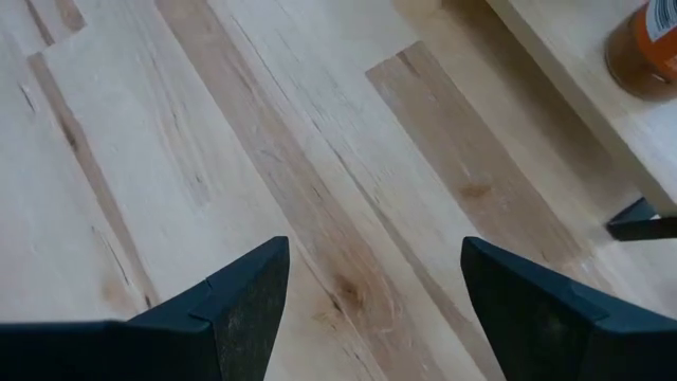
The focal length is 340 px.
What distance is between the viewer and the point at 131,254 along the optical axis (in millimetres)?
192

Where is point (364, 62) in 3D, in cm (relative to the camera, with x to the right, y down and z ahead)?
(1.2, -8.1, 21.5)

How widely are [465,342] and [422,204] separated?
0.255 ft

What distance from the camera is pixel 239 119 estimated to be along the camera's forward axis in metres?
0.21

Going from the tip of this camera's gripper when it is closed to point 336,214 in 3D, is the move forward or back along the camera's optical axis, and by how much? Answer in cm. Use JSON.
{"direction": "forward", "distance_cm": 8.7}

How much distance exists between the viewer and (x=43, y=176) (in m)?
0.20

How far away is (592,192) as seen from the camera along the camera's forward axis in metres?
0.20

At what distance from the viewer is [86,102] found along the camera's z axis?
20.9 centimetres

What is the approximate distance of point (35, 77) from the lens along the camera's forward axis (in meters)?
0.21

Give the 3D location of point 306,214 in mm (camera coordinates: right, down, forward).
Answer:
(-22, 13, 196)

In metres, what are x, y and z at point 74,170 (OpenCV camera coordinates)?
(-0.161, -0.013, 0.201)

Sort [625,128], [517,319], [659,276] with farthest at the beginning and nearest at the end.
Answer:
1. [659,276]
2. [625,128]
3. [517,319]

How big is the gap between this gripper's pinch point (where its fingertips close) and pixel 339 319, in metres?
0.09

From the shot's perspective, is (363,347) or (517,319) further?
(363,347)

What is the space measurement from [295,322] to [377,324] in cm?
4.4

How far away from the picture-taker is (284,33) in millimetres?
219

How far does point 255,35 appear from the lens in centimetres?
21.8

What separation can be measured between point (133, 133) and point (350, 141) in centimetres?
13.1

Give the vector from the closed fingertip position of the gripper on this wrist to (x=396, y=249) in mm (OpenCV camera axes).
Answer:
(18, 14, 84)

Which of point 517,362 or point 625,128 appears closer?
point 517,362

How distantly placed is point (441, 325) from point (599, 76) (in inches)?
5.83

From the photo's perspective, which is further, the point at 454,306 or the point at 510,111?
the point at 510,111

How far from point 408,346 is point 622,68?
0.563ft

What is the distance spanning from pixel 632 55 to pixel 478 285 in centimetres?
13.8

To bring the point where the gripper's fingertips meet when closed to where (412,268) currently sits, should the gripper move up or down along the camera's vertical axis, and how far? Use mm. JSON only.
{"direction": "down", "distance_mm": 24}

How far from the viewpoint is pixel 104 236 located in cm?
19.4

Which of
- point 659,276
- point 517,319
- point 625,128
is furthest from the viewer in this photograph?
point 659,276
